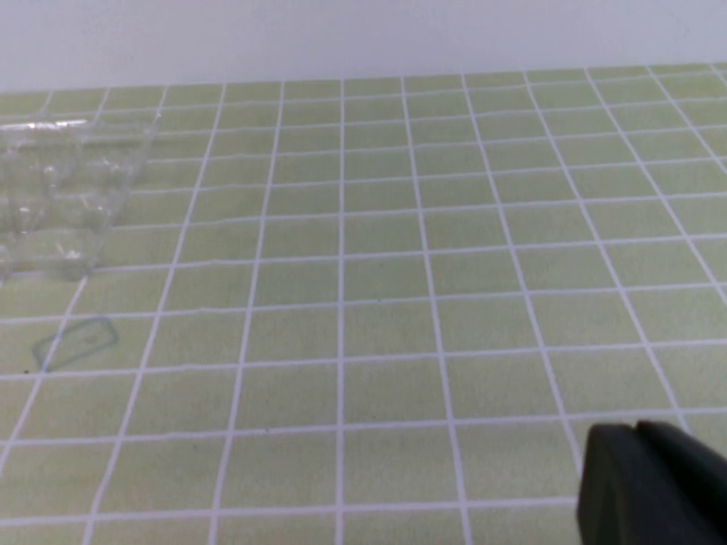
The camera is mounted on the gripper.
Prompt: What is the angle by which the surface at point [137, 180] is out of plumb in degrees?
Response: 90

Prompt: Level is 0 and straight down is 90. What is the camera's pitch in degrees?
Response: 39

